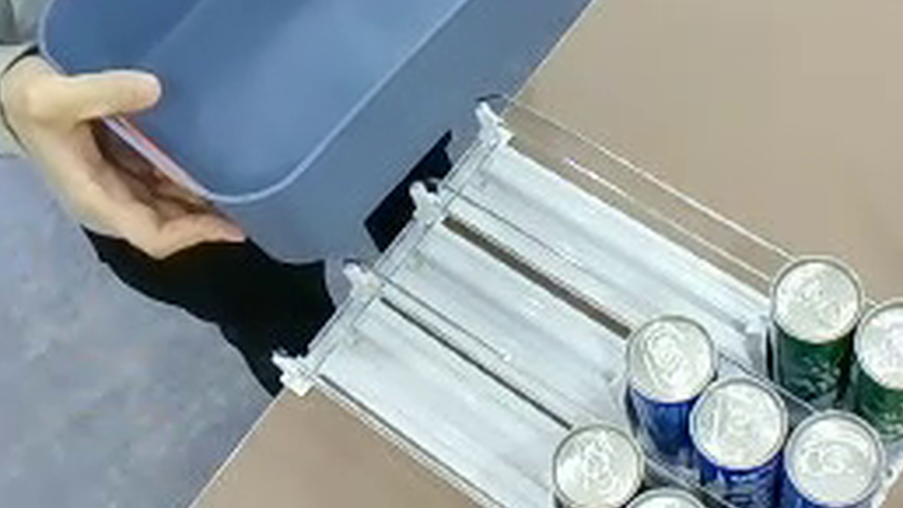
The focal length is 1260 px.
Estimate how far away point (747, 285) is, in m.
0.83
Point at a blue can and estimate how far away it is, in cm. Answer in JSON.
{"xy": [740, 422], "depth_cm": 65.1}
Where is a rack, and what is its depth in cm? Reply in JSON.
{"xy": [474, 345], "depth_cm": 84.3}
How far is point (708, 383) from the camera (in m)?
0.67
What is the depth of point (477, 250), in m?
0.88
